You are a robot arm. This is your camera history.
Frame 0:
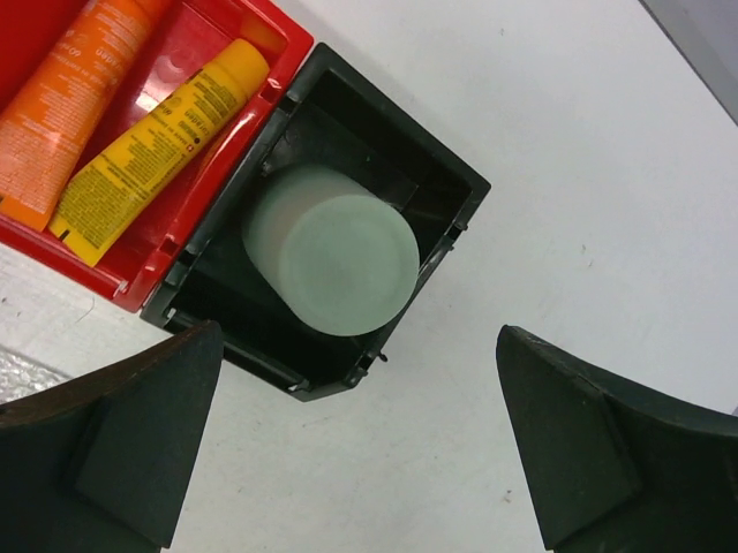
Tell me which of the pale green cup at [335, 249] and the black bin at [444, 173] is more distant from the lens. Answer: the black bin
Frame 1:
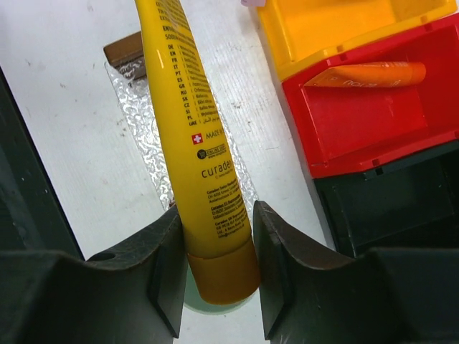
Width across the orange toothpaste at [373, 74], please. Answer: 27 millimetres
